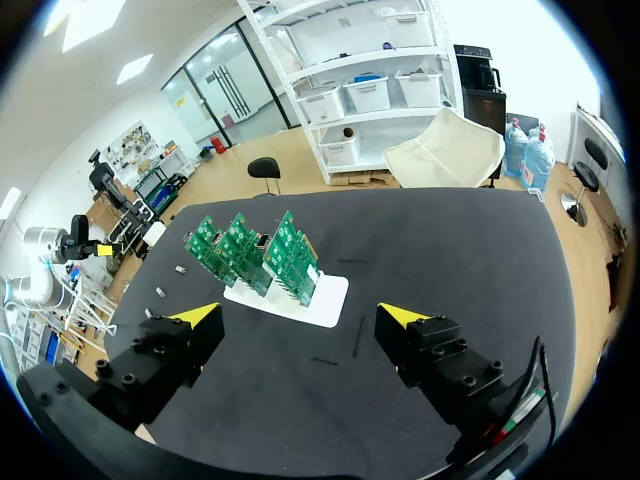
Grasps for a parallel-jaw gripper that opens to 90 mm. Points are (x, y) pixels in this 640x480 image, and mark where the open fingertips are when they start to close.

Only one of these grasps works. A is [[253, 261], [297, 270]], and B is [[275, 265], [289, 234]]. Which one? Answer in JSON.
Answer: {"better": "A", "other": "too_narrow"}

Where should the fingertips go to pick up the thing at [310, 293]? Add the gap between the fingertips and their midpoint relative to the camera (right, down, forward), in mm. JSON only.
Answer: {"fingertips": [[269, 280], [294, 223]], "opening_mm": 79, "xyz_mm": [-26, 18, 228]}

